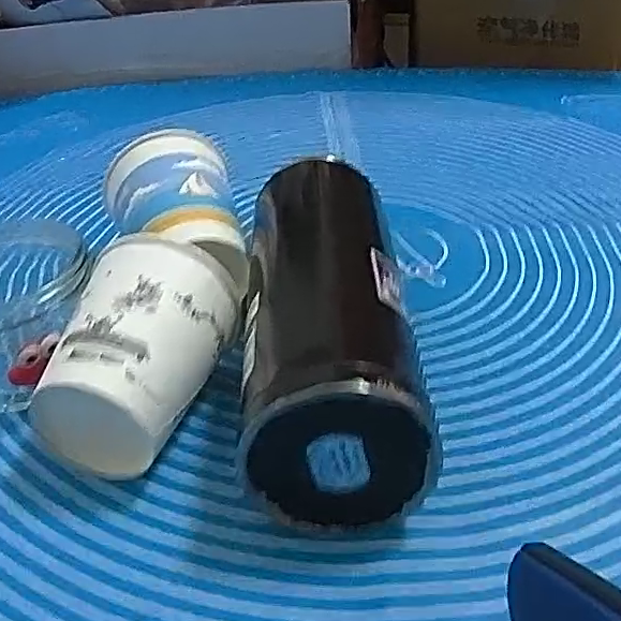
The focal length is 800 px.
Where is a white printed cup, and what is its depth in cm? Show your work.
Location: (148, 331)
Edges: (83, 470), (191, 243)
Span in the image = √((191 − 83)² + (470 − 243)²) = 251 px
Real span ≈ 10.1 cm
Distance from the camera = focal length × real span / span in the image = 800 × 10.1 / 251 = 32.2 cm
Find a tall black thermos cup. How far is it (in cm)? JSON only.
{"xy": [339, 428], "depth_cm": 25.4}
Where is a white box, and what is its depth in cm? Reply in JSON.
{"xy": [291, 37], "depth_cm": 69.6}
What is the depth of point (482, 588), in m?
0.26
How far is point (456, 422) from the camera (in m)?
0.32
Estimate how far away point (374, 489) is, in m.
0.27
